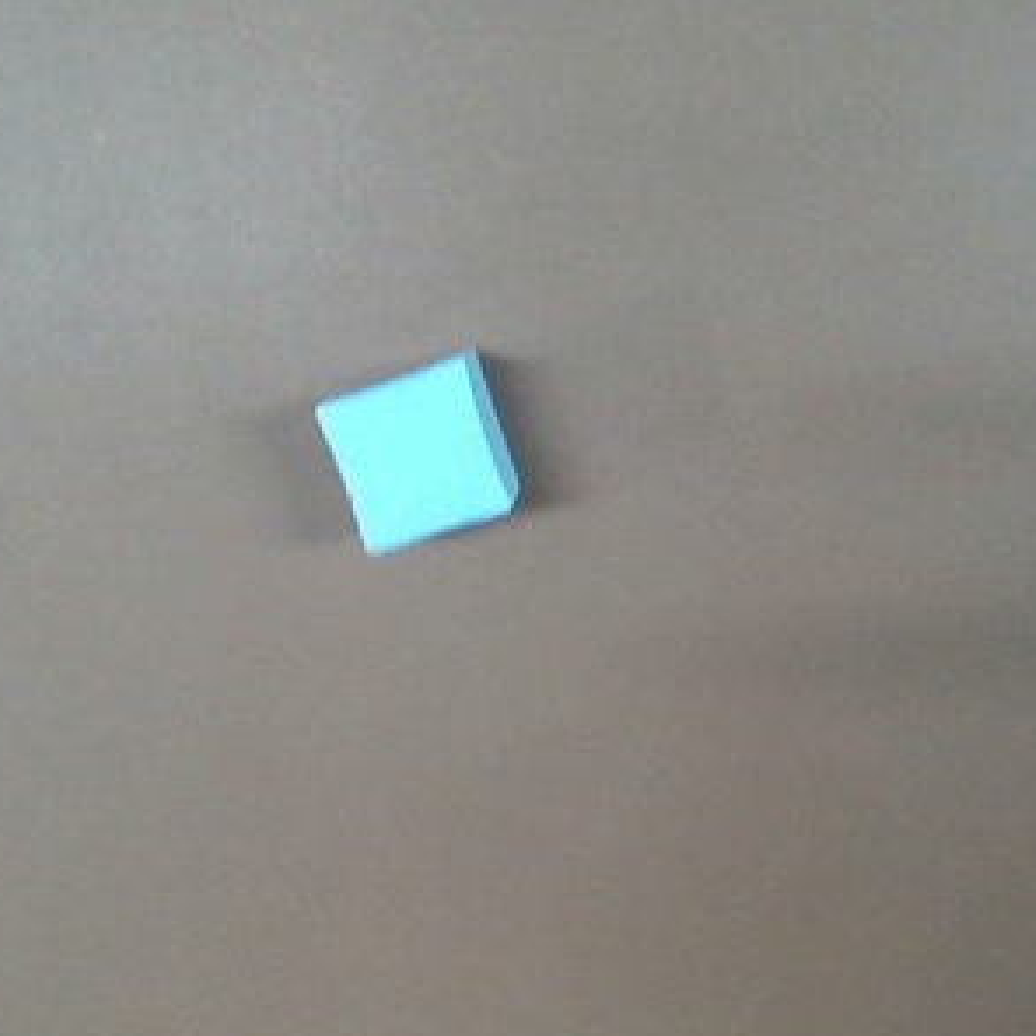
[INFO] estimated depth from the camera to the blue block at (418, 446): 51 centimetres.
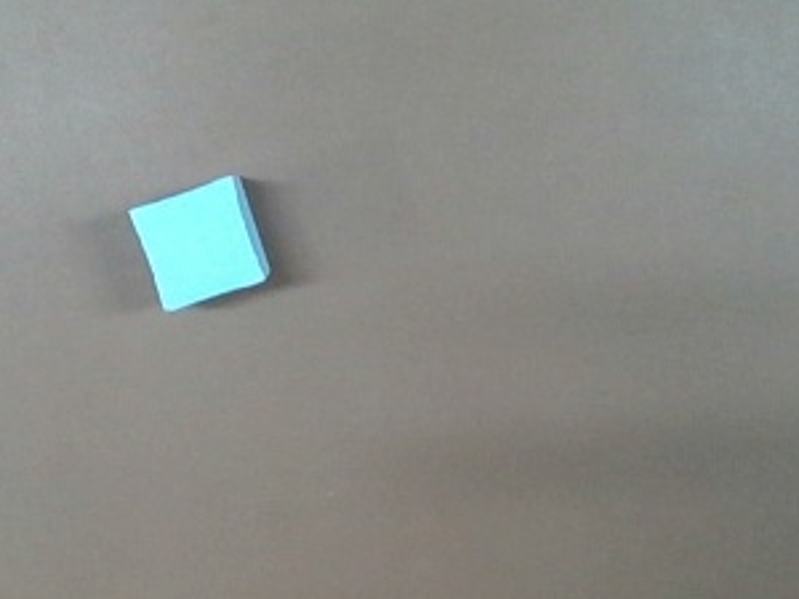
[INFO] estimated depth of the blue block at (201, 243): 56 centimetres.
